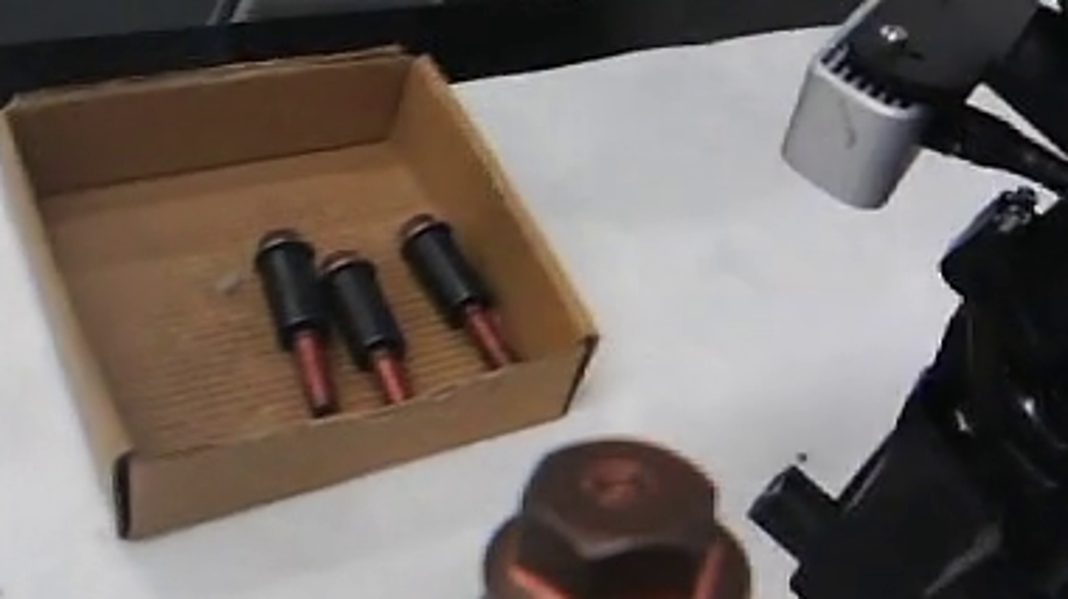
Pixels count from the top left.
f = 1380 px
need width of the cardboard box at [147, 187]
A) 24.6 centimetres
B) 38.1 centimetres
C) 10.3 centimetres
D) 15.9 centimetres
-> D)
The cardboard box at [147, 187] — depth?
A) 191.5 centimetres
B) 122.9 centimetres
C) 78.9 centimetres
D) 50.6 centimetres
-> D)
